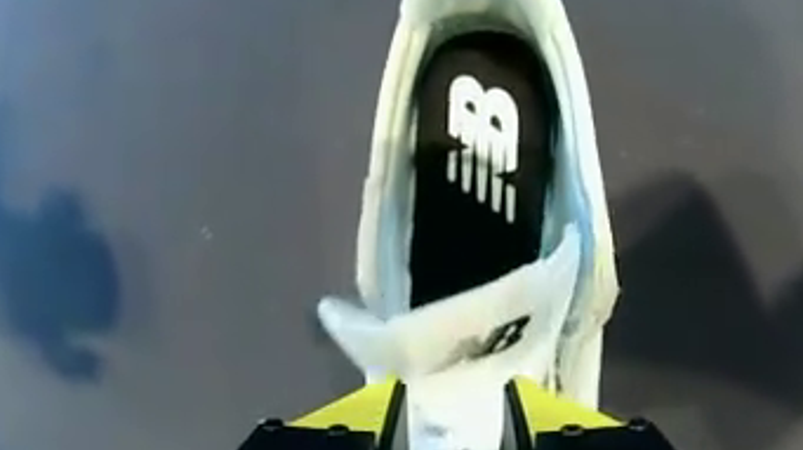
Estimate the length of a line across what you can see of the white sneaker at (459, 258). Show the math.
Actual size ≈ 8.6 cm
Opposite edges: (359, 232), (614, 300)
Size in the image = sqrt((614 - 359)^2 + (300 - 232)^2) = 264 px
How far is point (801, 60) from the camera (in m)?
0.242
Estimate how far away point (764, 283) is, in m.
0.233
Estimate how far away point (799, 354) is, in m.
0.227
